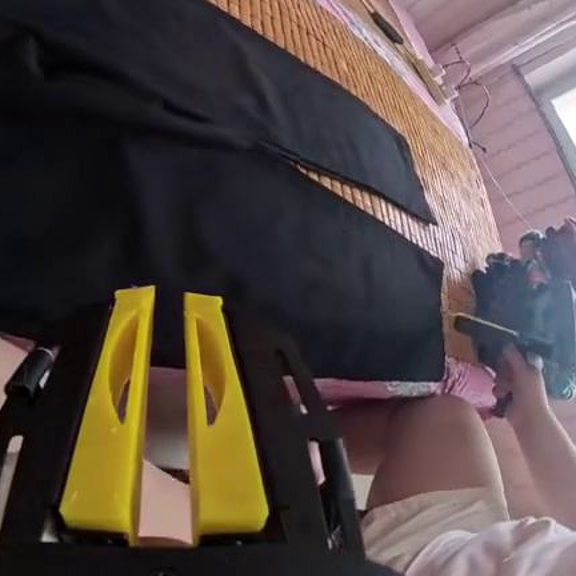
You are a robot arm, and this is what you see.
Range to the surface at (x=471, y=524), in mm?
Around 375 millimeters.
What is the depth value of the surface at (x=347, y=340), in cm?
The depth is 43.2 centimeters.
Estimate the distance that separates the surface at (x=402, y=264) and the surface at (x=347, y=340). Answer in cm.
Roughly 19.1 centimeters in a straight line.
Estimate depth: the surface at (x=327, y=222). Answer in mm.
Roughly 448 millimeters.
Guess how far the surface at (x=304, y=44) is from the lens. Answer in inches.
The depth is 24.4 inches.
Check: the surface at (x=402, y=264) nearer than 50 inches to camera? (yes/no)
yes
